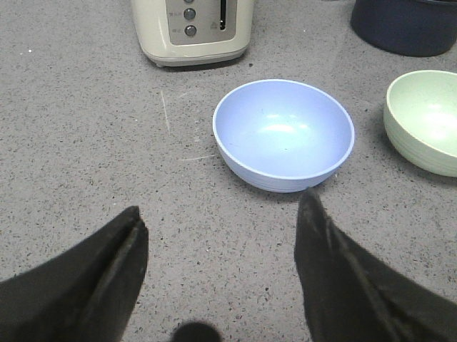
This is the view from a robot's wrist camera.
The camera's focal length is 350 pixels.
[request] If the toaster were slid to the blue bowl @ (284, 133), which way would it move in the image, down or up?
a: down b: up
[reply] a
[request] To get to the blue bowl @ (284, 133) in this view, which way must the toaster slide, left or right?
a: right b: left
[reply] a
[request] Does pushing the gripper 900 millimetres ahead make its fingertips undershoot the toaster?
a: No b: Yes
[reply] a
